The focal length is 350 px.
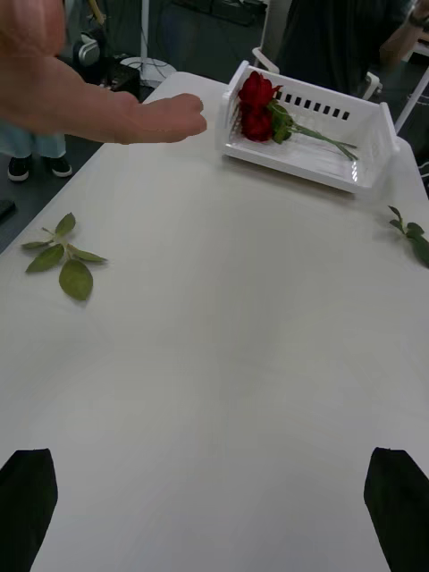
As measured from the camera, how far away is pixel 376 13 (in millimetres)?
1043

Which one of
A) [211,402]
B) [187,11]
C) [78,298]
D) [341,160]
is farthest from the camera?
[187,11]

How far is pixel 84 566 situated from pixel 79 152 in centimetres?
207.5

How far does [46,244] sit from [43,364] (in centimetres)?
19.2

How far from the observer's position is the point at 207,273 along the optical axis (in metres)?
0.540

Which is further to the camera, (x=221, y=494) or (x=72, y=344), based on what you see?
(x=72, y=344)

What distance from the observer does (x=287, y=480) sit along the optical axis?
374mm

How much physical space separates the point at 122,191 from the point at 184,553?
1.753ft

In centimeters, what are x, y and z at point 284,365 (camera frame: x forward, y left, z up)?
(46.3, -9.5, -10.5)

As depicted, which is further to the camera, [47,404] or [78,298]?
[78,298]

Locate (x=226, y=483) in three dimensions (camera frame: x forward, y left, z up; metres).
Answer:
(0.361, -0.014, -0.205)

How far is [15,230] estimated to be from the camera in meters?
1.525

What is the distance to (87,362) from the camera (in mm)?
415

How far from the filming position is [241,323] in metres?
0.492

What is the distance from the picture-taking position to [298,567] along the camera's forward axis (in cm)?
32.7

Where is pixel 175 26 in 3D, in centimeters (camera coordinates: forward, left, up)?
(360.7, 38.4, 270.6)

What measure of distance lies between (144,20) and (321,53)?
6.330 feet

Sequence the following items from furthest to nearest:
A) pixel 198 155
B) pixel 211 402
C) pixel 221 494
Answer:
pixel 198 155 → pixel 211 402 → pixel 221 494

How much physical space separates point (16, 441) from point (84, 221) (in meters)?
0.336

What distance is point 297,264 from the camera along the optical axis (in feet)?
1.939

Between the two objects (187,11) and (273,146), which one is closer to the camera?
(273,146)

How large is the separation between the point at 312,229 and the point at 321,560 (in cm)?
50.2

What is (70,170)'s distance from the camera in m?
1.879
